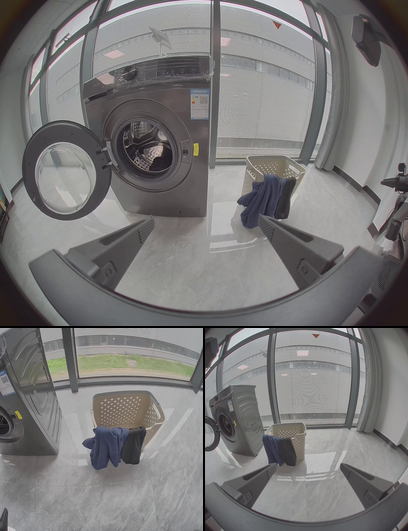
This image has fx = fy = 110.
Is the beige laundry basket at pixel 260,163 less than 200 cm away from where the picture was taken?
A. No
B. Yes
B
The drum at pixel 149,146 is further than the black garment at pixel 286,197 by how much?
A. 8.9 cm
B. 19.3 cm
B
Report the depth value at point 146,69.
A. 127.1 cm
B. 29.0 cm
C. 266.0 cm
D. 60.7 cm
B
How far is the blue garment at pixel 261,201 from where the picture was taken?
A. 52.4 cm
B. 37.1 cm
A
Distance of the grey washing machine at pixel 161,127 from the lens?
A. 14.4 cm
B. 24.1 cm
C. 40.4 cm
C
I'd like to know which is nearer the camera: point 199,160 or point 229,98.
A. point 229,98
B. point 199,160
B
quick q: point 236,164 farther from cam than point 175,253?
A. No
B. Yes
B
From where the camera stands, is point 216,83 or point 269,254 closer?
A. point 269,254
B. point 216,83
A
